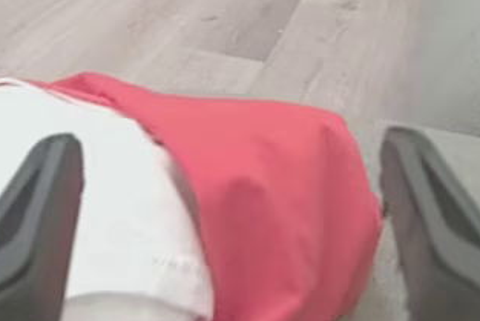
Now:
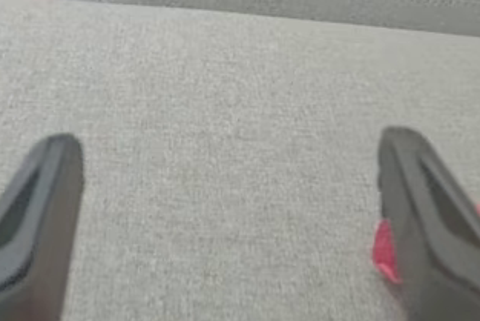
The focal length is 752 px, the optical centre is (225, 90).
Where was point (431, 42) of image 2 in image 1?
out of view
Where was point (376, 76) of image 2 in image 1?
out of view
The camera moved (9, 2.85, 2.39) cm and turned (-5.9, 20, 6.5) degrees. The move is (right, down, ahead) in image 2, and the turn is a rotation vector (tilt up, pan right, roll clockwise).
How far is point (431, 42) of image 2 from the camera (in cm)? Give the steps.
In image 1: out of view, so can't triangulate
Estimated depth ≈ 44.5 cm
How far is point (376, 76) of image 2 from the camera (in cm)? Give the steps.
In image 1: out of view, so can't triangulate
Estimated depth ≈ 38.9 cm
